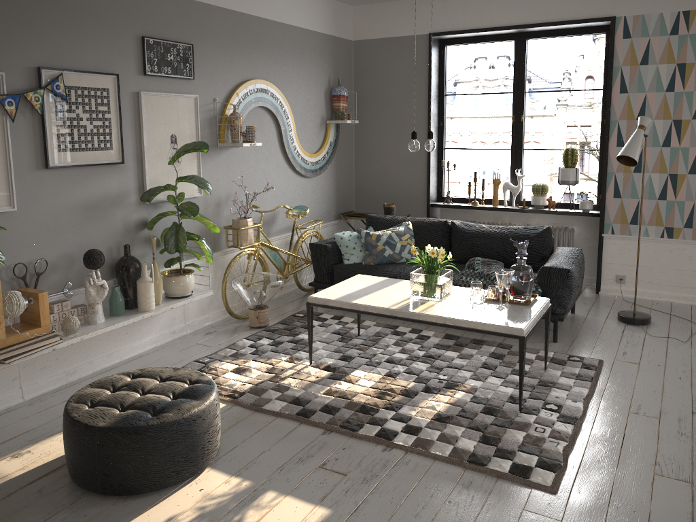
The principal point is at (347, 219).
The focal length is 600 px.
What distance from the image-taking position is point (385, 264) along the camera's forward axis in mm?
5400

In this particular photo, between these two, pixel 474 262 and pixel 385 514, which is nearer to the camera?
pixel 385 514

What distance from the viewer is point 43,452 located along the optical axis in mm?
3067

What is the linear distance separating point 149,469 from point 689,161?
16.7 ft

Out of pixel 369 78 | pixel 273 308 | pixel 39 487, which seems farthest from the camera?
pixel 369 78

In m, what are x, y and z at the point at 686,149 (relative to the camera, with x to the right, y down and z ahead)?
(3.04, -0.64, 5.41)

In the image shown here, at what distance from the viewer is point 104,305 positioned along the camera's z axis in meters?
4.14

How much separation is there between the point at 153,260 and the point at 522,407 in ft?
8.57

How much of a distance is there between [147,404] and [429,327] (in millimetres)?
2661

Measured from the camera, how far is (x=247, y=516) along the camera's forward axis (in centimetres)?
254

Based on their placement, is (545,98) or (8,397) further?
(545,98)

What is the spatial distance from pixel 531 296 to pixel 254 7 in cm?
343

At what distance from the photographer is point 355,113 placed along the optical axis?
7.00m

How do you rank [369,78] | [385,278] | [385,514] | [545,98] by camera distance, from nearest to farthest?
1. [385,514]
2. [385,278]
3. [369,78]
4. [545,98]

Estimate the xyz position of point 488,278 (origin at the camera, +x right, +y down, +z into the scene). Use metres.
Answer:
(1.13, 0.47, 4.82)

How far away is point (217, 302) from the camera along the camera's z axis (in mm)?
5165

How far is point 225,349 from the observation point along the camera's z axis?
4.43 m

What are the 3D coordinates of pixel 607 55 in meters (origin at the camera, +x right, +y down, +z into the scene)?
(2.50, -1.59, 5.80)

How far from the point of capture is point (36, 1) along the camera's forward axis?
357 cm

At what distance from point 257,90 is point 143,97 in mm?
1315

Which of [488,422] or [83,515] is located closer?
[83,515]

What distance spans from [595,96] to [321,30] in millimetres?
31653

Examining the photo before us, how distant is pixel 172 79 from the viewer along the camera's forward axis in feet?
14.9
